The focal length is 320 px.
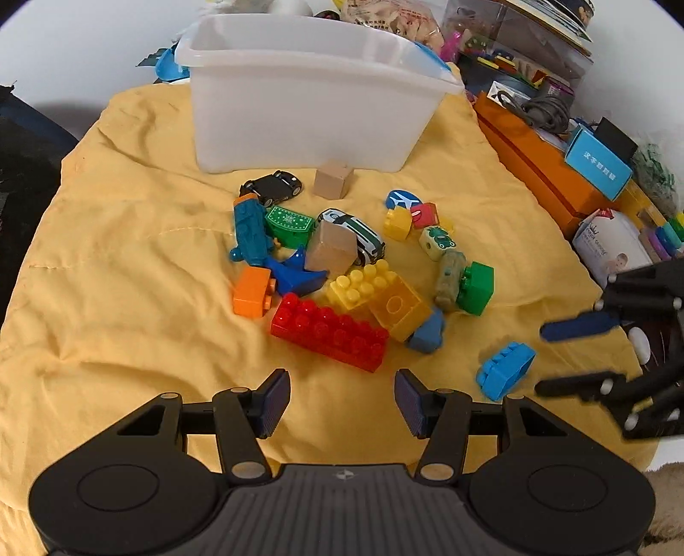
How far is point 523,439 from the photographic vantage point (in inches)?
2.59

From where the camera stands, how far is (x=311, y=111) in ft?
0.799

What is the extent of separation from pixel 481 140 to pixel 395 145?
0.234 meters

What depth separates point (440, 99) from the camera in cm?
25.3

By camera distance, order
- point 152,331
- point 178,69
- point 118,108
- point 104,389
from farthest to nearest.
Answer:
1. point 118,108
2. point 178,69
3. point 152,331
4. point 104,389

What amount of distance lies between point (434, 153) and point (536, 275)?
8.63 inches

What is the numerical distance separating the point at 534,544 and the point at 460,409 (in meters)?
0.051

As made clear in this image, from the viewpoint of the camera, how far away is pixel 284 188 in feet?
0.871

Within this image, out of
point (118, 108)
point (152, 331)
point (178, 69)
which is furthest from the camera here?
point (118, 108)

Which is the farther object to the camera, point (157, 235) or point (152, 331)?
point (157, 235)

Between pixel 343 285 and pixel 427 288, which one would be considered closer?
pixel 343 285

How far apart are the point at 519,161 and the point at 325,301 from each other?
16.66 inches

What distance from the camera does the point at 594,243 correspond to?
0.336m

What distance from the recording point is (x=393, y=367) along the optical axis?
0.200 metres

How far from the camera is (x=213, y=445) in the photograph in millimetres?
142

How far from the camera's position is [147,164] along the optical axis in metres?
0.255

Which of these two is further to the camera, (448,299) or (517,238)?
(517,238)

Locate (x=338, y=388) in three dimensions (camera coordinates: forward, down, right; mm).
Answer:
(186, 50, -2)

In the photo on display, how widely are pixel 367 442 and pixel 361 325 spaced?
2.74 inches

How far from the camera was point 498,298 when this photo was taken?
25.7cm

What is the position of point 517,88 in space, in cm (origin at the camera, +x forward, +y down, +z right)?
(45.6, -43.4, 35.3)

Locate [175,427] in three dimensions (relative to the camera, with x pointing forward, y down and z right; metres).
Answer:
(0.072, 0.032, -0.044)

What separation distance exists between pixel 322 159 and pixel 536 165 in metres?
0.335
